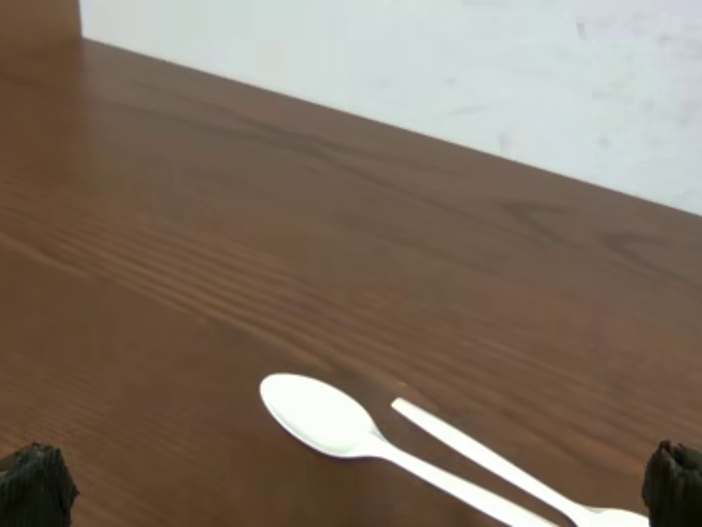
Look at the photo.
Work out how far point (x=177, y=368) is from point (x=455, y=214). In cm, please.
Measured in 3D, the distance from point (x=177, y=368) to point (x=455, y=214) is 26.9 centimetres.
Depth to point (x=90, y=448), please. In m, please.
In this image, the depth of point (x=90, y=448) is roughly 0.279 metres.
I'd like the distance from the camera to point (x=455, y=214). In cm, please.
Seen from the camera, point (x=455, y=214) lies at a depth of 50.4 centimetres.
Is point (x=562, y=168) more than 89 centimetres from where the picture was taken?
No.
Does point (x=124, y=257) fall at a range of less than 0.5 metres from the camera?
Yes.
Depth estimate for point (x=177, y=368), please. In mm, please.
The camera sees point (x=177, y=368) at a depth of 325 millimetres.
